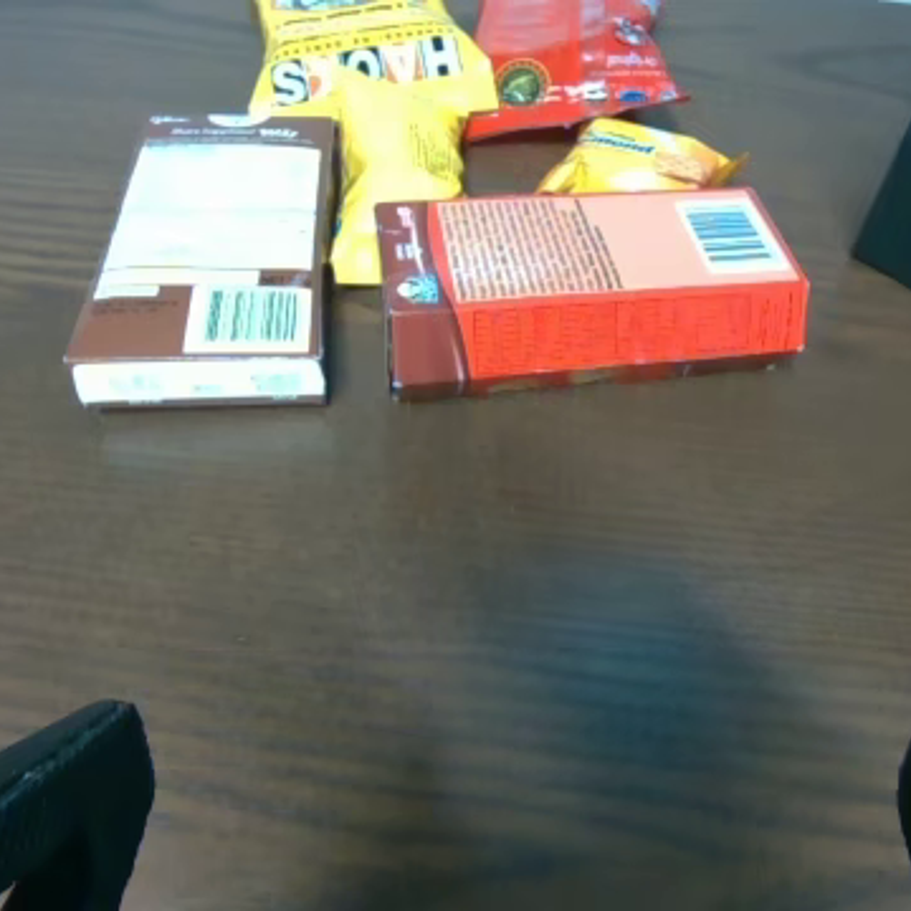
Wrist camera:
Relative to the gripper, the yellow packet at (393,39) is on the left.
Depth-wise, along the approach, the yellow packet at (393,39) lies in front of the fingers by 35.8 cm.
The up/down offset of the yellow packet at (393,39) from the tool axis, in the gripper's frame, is 7.9 cm up.
